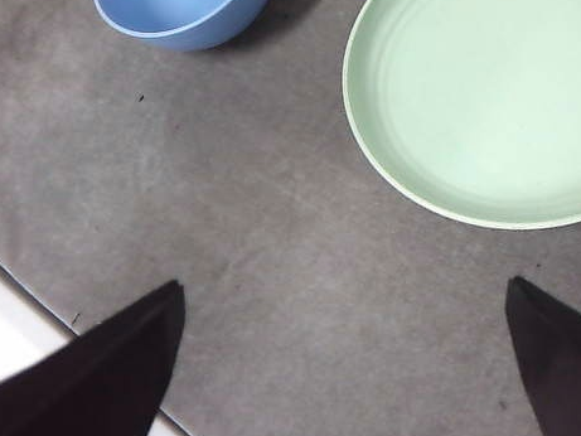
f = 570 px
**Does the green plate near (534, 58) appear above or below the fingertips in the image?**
above

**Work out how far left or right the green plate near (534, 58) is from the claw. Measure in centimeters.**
11.1 right

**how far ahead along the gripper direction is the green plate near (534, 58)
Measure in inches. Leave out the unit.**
9.1

